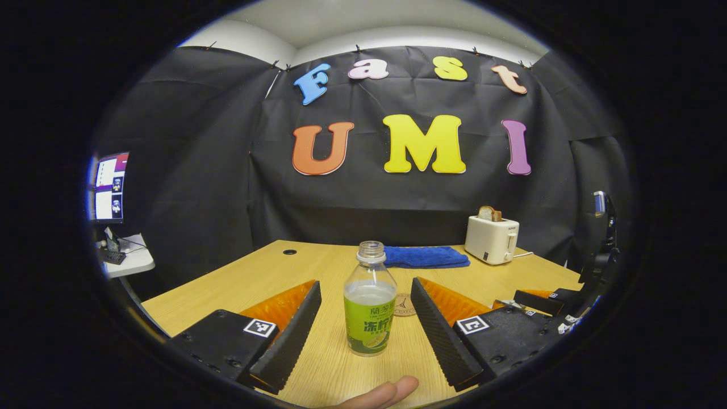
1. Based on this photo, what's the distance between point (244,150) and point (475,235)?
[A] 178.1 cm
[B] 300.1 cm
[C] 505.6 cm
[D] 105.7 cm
[D] 105.7 cm
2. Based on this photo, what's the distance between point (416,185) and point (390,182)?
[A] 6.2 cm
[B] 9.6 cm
[B] 9.6 cm
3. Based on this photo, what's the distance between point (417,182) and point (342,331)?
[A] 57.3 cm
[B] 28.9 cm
[A] 57.3 cm
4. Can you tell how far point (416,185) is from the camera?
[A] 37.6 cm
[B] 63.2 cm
[B] 63.2 cm
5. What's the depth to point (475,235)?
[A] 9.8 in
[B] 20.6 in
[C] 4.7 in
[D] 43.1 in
[B] 20.6 in
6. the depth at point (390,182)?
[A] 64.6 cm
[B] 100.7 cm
[A] 64.6 cm
